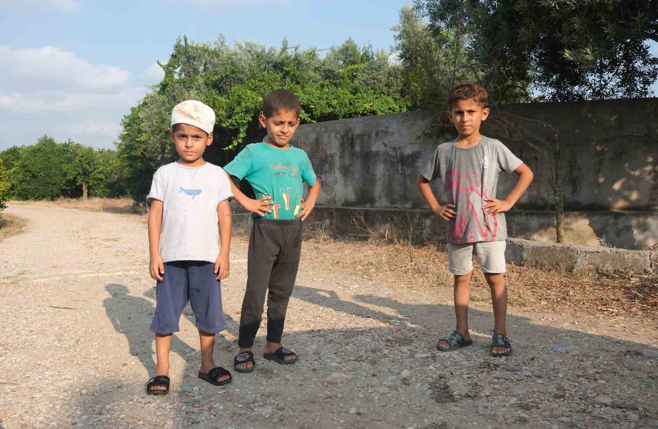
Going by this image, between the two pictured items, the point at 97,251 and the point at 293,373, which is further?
the point at 97,251

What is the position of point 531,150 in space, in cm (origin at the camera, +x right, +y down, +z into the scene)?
(287, -91, 738)

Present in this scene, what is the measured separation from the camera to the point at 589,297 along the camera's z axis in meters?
4.98

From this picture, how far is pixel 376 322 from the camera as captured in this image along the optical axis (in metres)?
4.32

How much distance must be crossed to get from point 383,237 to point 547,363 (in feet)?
17.5

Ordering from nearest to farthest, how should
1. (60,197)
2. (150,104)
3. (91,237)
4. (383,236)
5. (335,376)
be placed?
1. (335,376)
2. (383,236)
3. (91,237)
4. (150,104)
5. (60,197)

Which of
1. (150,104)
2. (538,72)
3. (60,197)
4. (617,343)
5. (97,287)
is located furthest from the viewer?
(60,197)

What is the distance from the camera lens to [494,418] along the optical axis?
2.51 metres

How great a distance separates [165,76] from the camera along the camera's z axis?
61.9 feet

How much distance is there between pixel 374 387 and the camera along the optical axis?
9.61 ft

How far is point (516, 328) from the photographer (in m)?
4.09

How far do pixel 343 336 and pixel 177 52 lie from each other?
17.7 m

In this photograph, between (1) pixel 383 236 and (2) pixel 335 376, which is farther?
(1) pixel 383 236

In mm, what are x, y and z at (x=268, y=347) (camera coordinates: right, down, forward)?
(-398, 877, 3443)

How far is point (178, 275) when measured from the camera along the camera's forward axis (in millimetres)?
2945

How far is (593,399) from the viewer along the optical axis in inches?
106

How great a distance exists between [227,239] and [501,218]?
1.82 metres

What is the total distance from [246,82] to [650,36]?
9.83 meters

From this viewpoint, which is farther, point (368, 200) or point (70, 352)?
point (368, 200)

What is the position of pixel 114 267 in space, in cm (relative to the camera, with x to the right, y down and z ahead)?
(-298, 74, 727)

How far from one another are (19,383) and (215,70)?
667 inches

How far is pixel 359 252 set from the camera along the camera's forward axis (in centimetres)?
783

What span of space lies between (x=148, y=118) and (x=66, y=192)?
24.5m
